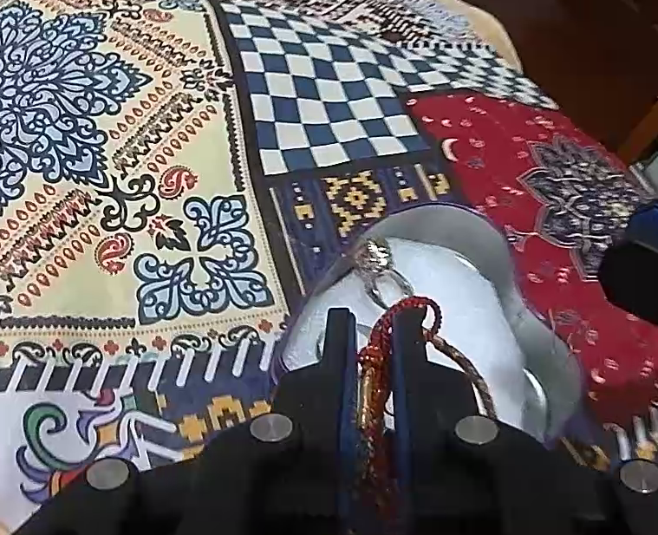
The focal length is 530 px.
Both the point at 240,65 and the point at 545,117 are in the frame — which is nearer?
the point at 240,65

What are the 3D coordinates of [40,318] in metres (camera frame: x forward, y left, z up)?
(0.162, 0.098, -0.020)

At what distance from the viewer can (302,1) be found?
42.0 centimetres

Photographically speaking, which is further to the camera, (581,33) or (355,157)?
(581,33)

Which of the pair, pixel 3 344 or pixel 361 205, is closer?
pixel 3 344

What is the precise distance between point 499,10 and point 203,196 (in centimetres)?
177.4

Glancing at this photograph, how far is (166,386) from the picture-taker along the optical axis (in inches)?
6.83

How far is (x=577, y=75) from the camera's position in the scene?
1.529 metres

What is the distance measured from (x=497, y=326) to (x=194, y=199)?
0.127 m

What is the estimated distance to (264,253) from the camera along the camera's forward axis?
8.33 inches

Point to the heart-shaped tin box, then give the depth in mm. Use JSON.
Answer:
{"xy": [529, 327], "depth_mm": 179}

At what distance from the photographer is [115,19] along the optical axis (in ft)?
0.777

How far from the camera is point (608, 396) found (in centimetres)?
19.4

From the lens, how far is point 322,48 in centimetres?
27.8

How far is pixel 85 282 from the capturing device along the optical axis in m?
0.178

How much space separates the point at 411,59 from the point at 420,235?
0.539 ft

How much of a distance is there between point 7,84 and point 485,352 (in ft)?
0.754

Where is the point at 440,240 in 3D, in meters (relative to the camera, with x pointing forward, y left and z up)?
(0.202, -0.043, 0.010)

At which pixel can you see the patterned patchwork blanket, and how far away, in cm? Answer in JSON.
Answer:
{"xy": [48, 119], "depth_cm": 19.5}
